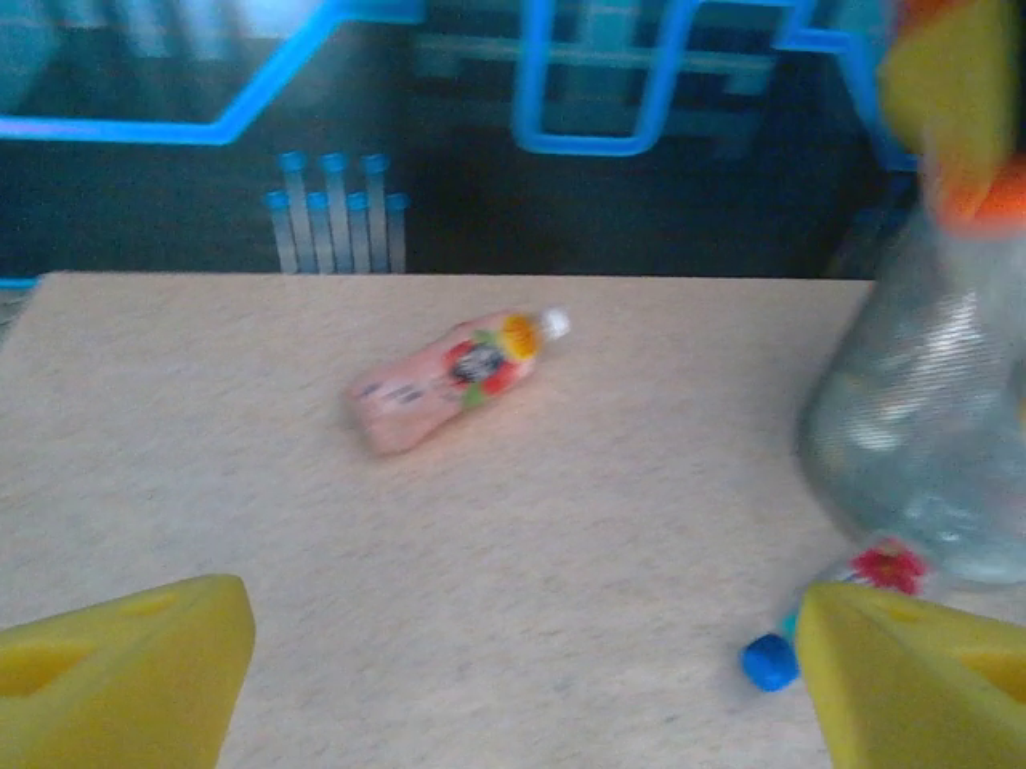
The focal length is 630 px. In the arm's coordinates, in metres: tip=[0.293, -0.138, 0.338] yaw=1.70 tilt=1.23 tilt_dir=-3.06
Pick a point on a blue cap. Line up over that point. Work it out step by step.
Blue cap: pixel (770, 660)
Spot straight below the gripper: below the image
Error right in the image ≈ 0.194 m
Error up in the image ≈ 0.102 m
Image right, in the arm's axes = (cos(yaw), sin(yaw)) = (cos(1.70), sin(1.70)) = (-0.129, 0.992)
Image up, in the arm's axes = (-sin(yaw), cos(yaw)) = (-0.992, -0.129)
Move = error right × image right + error up × image up = 0.194 × (-0.129, 0.992) + 0.102 × (-0.992, -0.129) = (-0.126, 0.179) m
Target = tip + move = (0.293, -0.138) + (-0.126, 0.179) = (0.167, 0.041) m
Length of the move = √((-0.126)² + 0.179²) = 0.219 m
Already lined up (within 0.02 m)? 0.219 ≥ 0.02, so no
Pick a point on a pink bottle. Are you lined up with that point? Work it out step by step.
Pink bottle: pixel (452, 374)
Spot straight below the gripper: below the image
Error right in the image ≈ -0.020 m
Error up in the image ≈ 0.312 m
Image right, in the arm's axes = (cos(yaw), sin(yaw)) = (cos(1.70), sin(1.70)) = (-0.129, 0.992)
Image up, in the arm's axes = (-sin(yaw), cos(yaw)) = (-0.992, -0.129)
Move = error right × image right + error up × image up = -0.020 × (-0.129, 0.992) + 0.312 × (-0.992, -0.129) = (-0.307, -0.060) m
Target = tip + move = (0.293, -0.138) + (-0.307, -0.060) = (-0.014, -0.198) m
Length of the move = √((-0.307)² + (-0.060)²) = 0.313 m
Lined up (within 0.02 m)? 0.313 ≥ 0.02, so no
